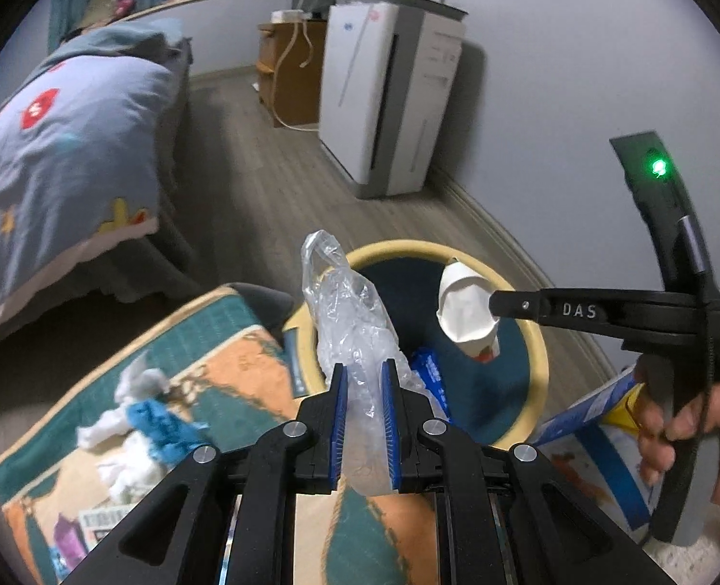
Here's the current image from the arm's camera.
Looking at the cup at (463, 307) and the white appliance at (391, 91), what sits nearer the lens is the cup.
Of the two, point (222, 397) and the round bin at (535, 337), the farther is the round bin at (535, 337).
Point (614, 305) has a depth from the camera of 84 millimeters.
